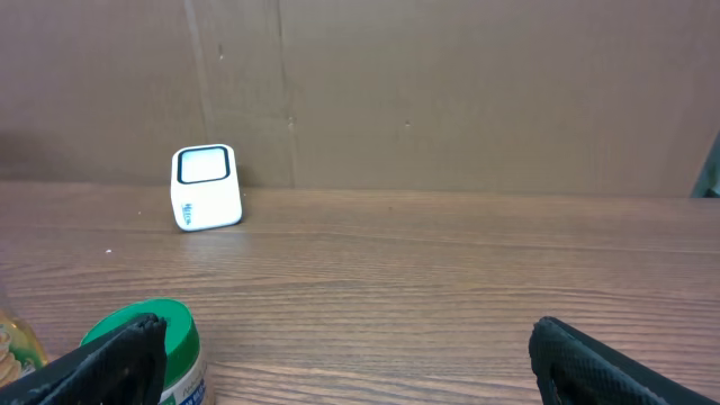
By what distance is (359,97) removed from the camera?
57.8 cm

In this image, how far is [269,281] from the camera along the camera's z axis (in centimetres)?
41.1

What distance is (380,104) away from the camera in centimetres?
57.9

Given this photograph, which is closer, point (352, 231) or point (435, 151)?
point (352, 231)

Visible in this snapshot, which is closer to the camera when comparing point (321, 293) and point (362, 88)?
point (321, 293)

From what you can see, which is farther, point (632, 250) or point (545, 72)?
point (545, 72)

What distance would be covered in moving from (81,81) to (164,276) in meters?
0.423

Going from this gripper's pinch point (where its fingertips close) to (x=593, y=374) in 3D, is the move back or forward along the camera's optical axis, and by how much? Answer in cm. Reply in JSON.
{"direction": "back", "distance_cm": 2.4}

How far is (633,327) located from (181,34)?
0.689 metres

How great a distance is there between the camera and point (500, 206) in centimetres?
57.3

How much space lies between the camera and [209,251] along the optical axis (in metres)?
0.469

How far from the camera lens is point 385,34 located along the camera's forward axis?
1.752ft

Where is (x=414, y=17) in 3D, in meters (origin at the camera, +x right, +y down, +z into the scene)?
(0.083, -0.263, 0.521)

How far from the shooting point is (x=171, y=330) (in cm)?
23.2

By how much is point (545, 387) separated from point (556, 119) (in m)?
0.570

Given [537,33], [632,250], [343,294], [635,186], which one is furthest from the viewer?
[635,186]

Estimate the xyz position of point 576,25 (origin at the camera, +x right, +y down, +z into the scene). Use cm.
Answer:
(30.6, -24.5, 50.4)

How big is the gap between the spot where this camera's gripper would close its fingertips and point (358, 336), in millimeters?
257

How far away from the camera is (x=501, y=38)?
0.521 metres

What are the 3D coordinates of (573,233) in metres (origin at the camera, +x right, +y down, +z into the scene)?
(0.297, 0.044, 0.498)

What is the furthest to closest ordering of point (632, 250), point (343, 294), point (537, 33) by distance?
point (537, 33), point (632, 250), point (343, 294)

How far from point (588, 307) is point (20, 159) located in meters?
0.954

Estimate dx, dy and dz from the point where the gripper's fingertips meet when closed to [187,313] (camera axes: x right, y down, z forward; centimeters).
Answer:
(-11.5, 4.1, 15.1)

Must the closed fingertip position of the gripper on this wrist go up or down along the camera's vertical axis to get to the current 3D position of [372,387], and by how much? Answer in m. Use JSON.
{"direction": "down", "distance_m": 0.113}

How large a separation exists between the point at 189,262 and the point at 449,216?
1.188 feet

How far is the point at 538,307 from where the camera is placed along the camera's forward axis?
1.200 ft

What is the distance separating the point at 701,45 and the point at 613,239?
0.298m
